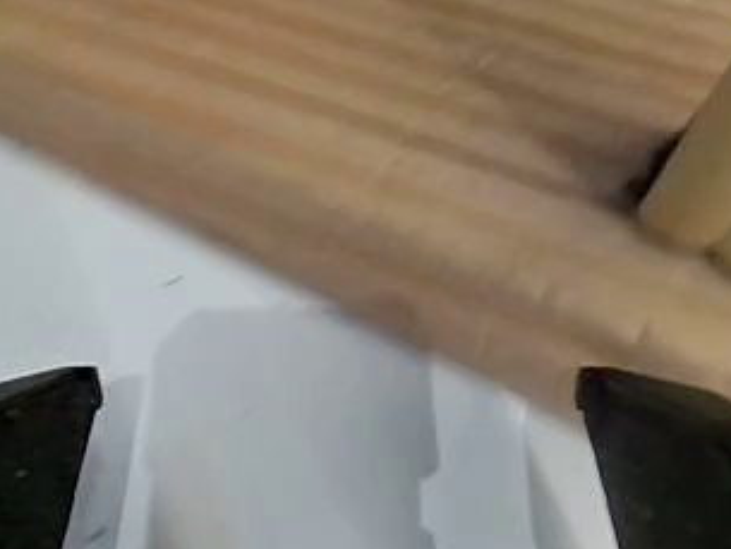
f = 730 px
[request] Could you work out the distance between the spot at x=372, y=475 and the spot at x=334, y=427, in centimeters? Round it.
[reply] 1 centimeter.
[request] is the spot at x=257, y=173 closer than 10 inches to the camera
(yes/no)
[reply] Yes.
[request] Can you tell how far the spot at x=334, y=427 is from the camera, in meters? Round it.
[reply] 0.12 meters.
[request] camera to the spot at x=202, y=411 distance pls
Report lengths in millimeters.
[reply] 124 millimeters.
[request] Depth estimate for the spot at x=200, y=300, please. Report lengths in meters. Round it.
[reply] 0.14 meters.
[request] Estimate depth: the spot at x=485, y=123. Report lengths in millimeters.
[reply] 131 millimeters.
